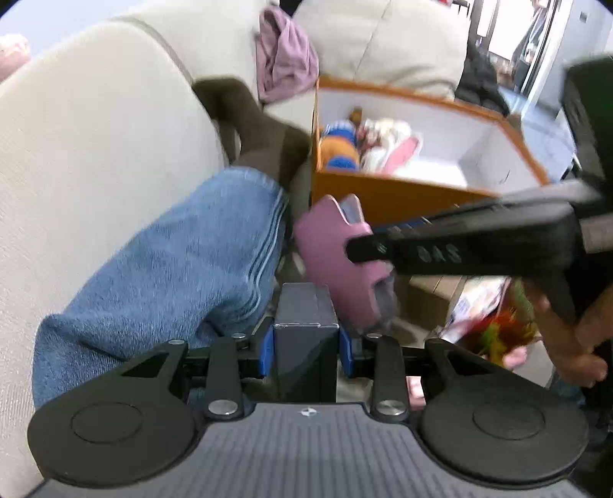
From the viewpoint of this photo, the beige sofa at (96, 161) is 0.195 metres away.
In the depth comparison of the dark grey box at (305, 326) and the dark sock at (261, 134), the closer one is the dark grey box.
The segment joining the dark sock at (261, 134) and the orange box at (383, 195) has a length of 0.223 metres.
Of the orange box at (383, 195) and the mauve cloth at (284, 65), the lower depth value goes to the orange box.
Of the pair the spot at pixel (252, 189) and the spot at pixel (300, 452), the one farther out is the spot at pixel (252, 189).
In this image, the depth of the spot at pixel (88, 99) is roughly 0.183 metres.
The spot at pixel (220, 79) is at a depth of 0.346 metres.
